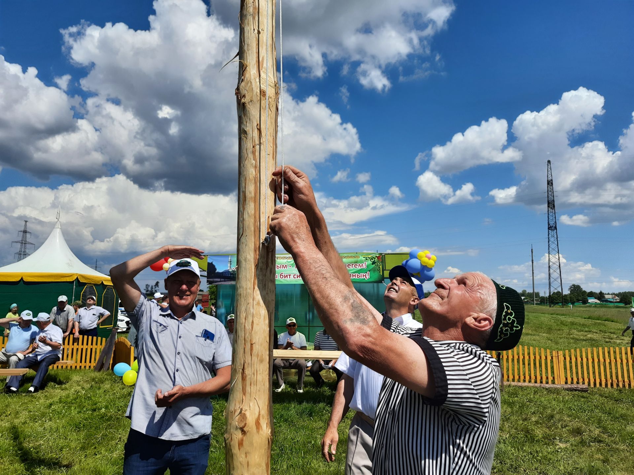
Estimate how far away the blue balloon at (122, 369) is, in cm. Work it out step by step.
Endpoints: (114, 374), (127, 363)
Physical span ~ 32.3 cm
Span in the image = sqrt((127 - 114)**2 + (374 - 363)**2) = 17 px
Focal length ~ 420 px
Depth = focal length * physical span / span in the image = 420 * 32.3 / 17 = 798.0 cm
